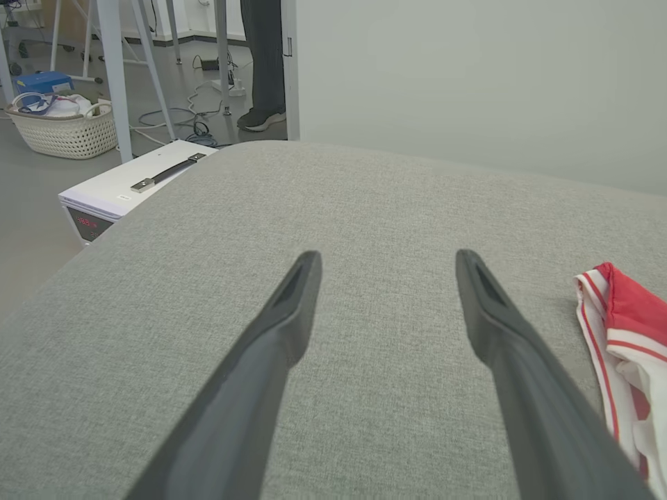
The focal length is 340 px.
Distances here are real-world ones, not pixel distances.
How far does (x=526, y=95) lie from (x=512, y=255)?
0.46m

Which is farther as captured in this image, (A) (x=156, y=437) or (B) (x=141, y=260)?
(B) (x=141, y=260)

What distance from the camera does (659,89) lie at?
1.698 feet

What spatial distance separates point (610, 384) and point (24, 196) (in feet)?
4.66

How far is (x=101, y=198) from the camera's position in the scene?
73.0 cm

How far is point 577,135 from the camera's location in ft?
1.99

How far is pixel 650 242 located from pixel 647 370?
20.5cm

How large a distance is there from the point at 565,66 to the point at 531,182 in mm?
305

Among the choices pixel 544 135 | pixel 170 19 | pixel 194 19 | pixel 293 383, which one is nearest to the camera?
pixel 293 383

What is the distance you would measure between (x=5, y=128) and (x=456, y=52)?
180.0 cm

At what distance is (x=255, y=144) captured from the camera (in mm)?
524

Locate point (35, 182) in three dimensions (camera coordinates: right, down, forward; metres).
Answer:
(-0.933, -0.214, 1.133)

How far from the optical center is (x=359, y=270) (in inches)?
11.33

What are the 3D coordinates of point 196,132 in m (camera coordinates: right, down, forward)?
(-0.555, -0.483, 1.429)

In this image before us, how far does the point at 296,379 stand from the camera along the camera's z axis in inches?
8.77

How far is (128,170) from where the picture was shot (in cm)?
82.6

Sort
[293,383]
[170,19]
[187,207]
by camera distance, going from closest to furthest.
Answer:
[293,383]
[187,207]
[170,19]

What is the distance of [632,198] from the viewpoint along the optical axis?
402 millimetres

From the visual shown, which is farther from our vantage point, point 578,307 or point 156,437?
point 578,307

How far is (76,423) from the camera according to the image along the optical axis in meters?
0.21

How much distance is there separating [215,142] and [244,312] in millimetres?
1278

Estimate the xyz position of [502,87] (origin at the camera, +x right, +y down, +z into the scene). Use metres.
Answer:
(0.320, -0.309, 0.596)

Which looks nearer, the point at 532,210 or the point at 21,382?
the point at 21,382
